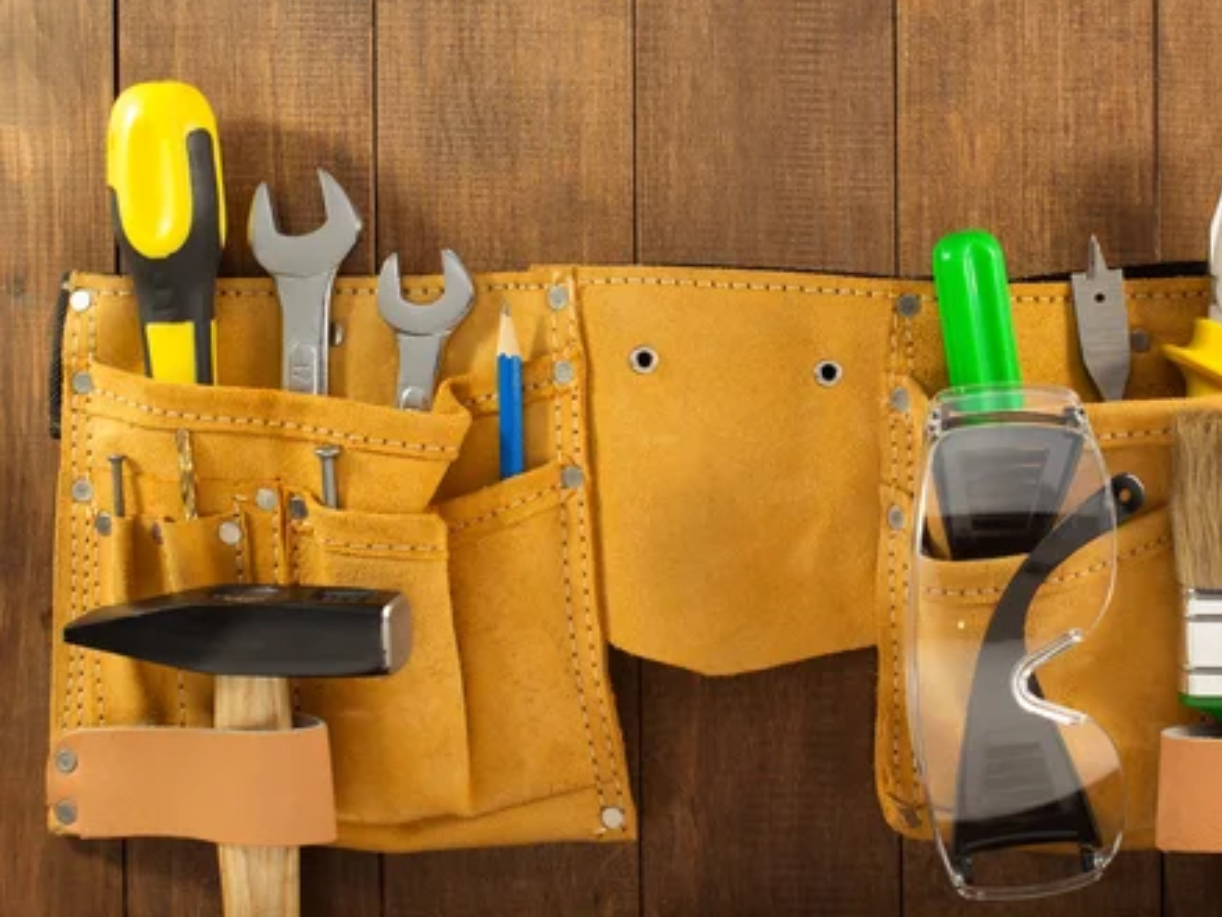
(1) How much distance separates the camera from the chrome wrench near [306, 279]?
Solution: ~30.0 inches.
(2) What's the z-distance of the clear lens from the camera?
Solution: ~28.5 inches.
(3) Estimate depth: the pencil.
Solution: ~29.7 inches.
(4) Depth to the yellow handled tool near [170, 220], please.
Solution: ~29.2 inches.
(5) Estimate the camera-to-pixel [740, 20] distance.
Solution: ~31.0 inches.
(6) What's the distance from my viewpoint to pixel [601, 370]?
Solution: ~30.1 inches.
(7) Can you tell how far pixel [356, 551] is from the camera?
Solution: ~29.2 inches.
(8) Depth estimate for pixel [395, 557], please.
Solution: ~29.3 inches.
